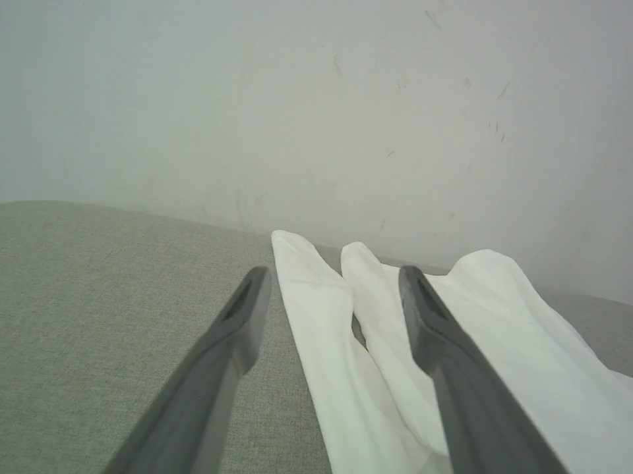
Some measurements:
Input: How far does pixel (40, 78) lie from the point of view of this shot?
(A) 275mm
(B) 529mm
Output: B
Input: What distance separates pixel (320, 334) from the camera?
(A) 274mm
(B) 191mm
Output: A
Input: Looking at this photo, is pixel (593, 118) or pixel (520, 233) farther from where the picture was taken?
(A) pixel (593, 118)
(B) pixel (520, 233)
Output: B
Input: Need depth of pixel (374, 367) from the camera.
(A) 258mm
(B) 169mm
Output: A
